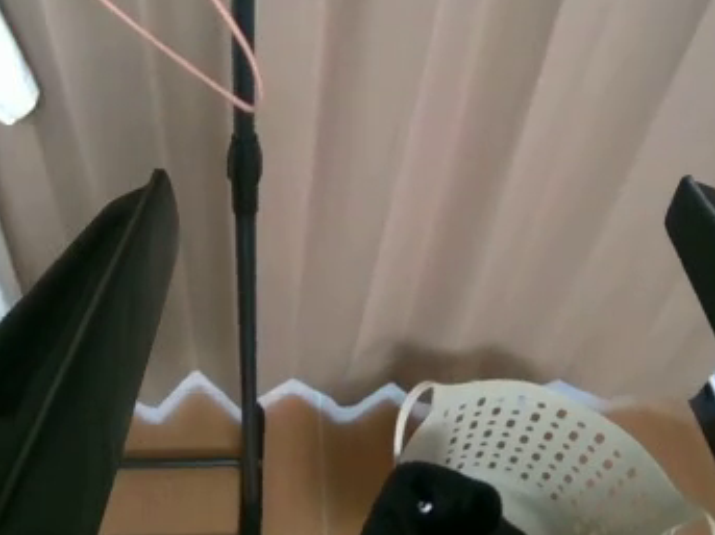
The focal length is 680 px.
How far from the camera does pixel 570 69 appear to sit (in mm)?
832

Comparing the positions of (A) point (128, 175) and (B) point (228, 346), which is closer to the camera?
(A) point (128, 175)

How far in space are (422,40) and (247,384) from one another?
0.491m

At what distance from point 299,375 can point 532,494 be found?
50.0 cm

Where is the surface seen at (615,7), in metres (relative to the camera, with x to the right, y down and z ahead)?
(0.304, -0.307, 0.776)

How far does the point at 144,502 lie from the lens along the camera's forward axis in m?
1.230

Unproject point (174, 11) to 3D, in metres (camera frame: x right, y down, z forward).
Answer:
(-0.210, -0.293, 0.765)

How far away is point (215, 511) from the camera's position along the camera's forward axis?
1.233m

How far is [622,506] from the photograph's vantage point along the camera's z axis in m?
1.084

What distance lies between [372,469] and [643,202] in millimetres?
696

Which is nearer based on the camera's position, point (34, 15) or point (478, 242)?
point (34, 15)

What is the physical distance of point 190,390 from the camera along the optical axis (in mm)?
1382

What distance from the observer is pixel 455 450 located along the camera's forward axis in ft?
3.866

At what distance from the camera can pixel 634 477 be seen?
3.453ft

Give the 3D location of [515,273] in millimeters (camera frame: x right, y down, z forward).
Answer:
(265, 9, 1141)

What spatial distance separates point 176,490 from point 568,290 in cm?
78.7

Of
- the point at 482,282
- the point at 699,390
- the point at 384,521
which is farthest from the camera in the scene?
the point at 699,390

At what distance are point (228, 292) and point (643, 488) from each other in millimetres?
713

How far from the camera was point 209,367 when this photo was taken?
1.335 m

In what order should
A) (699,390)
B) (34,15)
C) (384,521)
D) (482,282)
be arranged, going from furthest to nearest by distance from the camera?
1. (699,390)
2. (482,282)
3. (384,521)
4. (34,15)

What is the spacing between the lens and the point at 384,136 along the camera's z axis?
889 mm

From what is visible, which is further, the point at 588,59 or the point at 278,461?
the point at 278,461

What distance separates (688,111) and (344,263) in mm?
550
